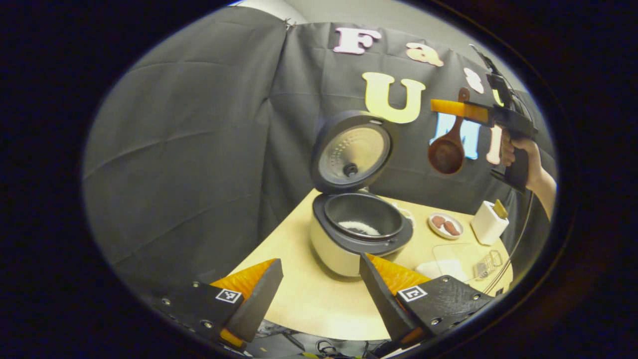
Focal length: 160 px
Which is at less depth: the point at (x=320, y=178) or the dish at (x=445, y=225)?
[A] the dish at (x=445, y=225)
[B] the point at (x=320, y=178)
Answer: [B]
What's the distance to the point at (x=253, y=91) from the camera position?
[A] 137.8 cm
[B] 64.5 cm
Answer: [B]
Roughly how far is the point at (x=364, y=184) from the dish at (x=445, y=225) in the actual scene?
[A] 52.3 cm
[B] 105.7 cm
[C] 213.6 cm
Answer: [A]
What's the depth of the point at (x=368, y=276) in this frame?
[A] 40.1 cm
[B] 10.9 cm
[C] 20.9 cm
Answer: [B]
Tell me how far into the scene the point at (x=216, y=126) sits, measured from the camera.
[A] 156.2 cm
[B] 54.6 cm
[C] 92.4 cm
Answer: [B]
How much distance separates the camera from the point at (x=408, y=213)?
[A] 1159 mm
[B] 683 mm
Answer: [B]
